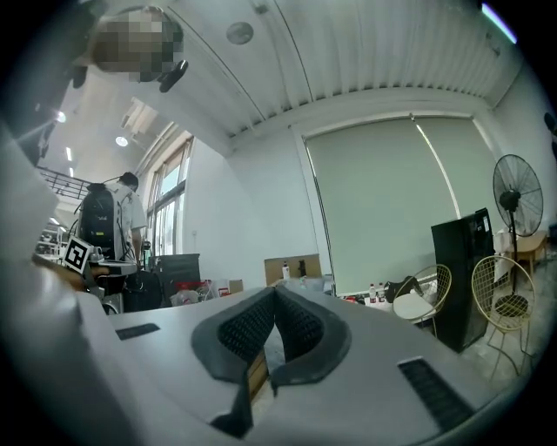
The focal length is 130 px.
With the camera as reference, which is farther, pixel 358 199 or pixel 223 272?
pixel 223 272

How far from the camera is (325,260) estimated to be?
4.060 feet

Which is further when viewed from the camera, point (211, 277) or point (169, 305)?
point (211, 277)

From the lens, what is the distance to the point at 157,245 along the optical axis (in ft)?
11.207

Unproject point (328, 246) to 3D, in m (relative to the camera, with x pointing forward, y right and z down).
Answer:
(1.294, 0.540, 0.272)

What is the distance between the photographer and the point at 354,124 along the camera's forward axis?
1429 millimetres

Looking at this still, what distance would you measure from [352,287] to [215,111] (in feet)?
9.299

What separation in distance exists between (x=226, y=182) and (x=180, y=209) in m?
2.117

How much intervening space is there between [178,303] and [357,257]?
1.904m

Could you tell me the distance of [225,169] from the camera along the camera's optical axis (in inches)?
80.35

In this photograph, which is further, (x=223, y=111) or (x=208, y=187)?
(x=208, y=187)

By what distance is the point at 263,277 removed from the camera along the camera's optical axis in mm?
1498

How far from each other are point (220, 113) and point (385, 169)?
230.4 cm

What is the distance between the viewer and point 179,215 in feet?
10.023

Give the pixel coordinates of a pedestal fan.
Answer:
(522, 188)

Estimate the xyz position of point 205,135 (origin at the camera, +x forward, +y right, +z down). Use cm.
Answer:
(154.5, -100.1, -121.1)

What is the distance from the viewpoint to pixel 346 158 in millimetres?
1454

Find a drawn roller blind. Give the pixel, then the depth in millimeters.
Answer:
(392, 201), 1182 millimeters

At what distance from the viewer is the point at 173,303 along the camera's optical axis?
100.2 centimetres
